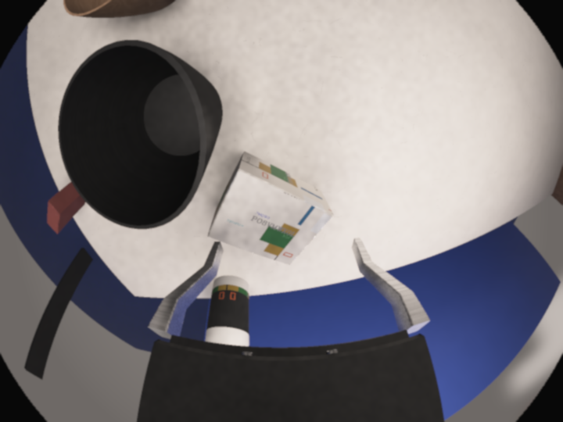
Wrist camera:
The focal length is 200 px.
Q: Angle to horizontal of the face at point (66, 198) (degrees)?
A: about 90°
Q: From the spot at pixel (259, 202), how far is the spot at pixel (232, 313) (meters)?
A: about 0.144m
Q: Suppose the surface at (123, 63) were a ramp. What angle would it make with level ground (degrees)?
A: about 84°
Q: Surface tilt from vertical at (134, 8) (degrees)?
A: about 12°
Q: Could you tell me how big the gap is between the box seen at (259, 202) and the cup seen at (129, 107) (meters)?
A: about 0.020m
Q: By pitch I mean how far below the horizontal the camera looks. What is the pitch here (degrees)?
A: about 55°
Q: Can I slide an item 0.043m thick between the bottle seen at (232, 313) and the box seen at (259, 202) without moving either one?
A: yep
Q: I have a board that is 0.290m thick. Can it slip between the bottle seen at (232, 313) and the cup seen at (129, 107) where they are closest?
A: nope
